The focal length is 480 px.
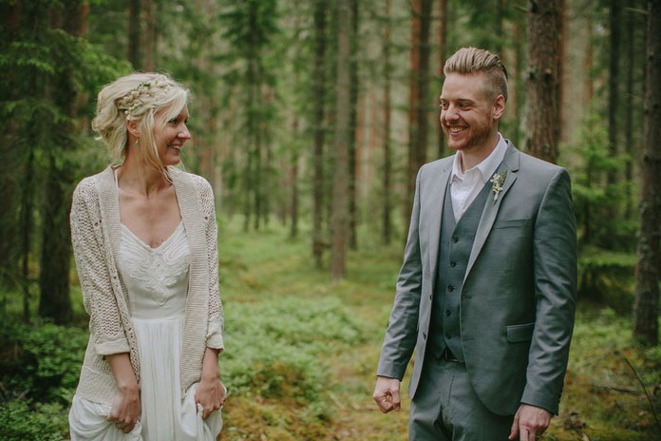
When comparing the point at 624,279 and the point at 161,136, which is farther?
the point at 624,279

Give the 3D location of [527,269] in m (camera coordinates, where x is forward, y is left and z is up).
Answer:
(2.35, -0.98, -0.24)

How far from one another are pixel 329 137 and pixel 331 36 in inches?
141

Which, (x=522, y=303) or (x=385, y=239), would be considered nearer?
(x=522, y=303)

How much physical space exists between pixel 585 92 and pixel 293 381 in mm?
24426

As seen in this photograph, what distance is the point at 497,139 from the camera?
8.60ft

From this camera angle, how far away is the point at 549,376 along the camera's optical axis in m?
2.19

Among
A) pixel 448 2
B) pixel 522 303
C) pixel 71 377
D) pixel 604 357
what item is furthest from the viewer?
pixel 448 2

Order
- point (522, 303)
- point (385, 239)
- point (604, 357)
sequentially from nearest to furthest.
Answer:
point (522, 303)
point (604, 357)
point (385, 239)

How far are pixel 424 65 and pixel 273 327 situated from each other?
31.3 ft

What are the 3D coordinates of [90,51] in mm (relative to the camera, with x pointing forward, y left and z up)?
(6255, 3151, 2215)

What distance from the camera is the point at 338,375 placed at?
6716 millimetres

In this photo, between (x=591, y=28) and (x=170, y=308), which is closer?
(x=170, y=308)

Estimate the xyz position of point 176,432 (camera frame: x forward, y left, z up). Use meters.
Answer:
(2.50, 0.81, -1.12)

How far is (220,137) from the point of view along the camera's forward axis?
35.2m

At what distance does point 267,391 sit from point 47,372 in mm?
2427

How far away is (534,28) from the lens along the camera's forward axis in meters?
5.56

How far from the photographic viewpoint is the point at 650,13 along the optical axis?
6.61m

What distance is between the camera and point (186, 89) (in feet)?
9.15

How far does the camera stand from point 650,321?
7.22 metres

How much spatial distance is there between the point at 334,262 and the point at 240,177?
9.44 metres

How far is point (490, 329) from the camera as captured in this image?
93.2 inches

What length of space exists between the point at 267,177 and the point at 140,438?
20.4 metres
